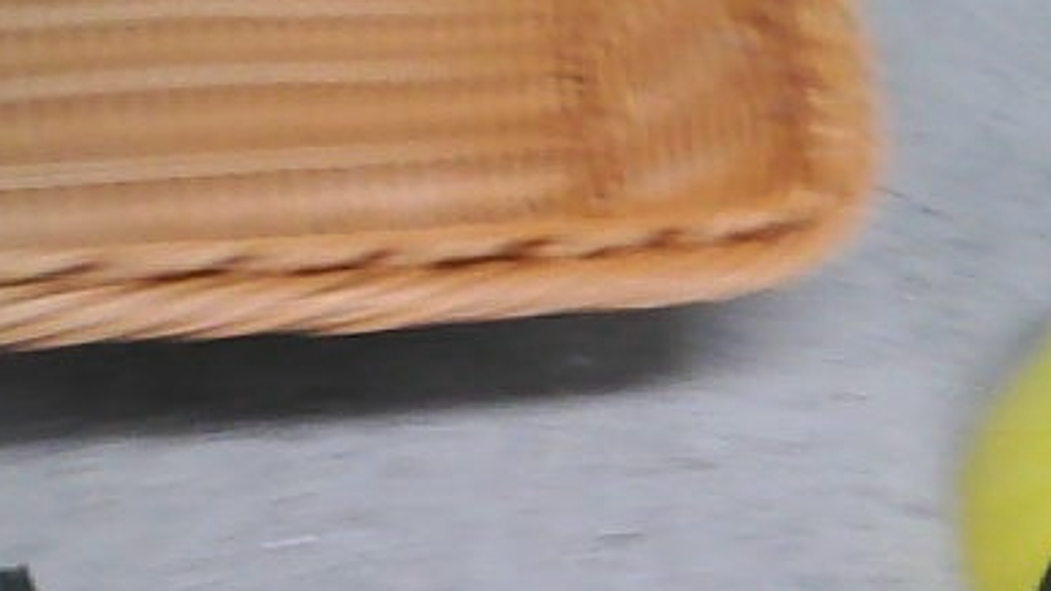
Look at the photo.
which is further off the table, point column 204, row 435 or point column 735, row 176 point column 735, row 176
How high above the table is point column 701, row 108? about 4.0 cm
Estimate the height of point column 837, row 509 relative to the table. about 0.0 cm
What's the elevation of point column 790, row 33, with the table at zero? about 6.3 cm
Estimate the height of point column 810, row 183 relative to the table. about 6.5 cm
